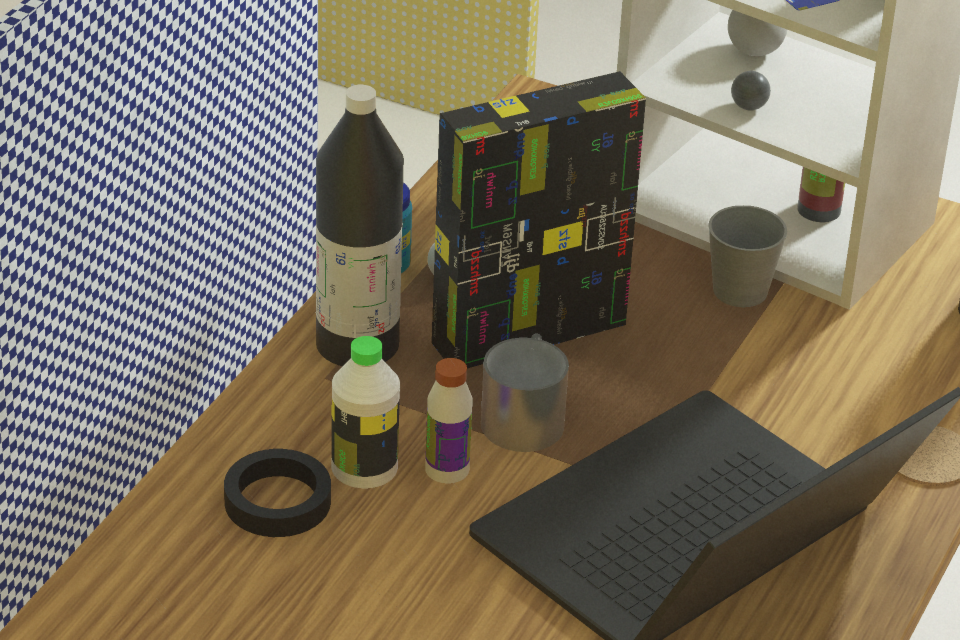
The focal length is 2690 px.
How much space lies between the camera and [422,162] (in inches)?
170.77

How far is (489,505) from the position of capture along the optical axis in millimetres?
2633

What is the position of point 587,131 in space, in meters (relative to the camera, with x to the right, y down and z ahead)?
(0.108, -0.189, 2.689)

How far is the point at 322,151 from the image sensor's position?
2679mm

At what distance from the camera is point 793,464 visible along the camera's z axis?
2.68m

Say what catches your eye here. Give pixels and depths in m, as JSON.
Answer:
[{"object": "cup", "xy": [744, 253], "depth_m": 2.849}, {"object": "bottle", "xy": [449, 423], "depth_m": 2.611}]

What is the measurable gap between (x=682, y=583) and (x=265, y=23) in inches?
45.38

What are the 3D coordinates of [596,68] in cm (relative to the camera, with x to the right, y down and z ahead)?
(19.9, -42.9, 458.6)

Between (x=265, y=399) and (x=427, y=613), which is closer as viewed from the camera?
(x=427, y=613)

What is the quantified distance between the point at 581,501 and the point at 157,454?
2.839 feet

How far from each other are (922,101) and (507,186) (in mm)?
487

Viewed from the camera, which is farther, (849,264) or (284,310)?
(284,310)

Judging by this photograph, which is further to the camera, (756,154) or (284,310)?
(284,310)

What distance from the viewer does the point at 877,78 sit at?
2738 mm

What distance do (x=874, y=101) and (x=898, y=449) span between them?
0.43 m

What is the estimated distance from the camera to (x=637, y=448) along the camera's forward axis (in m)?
2.69

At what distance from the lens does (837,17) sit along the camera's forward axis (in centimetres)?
277.3

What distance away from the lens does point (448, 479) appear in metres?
2.65
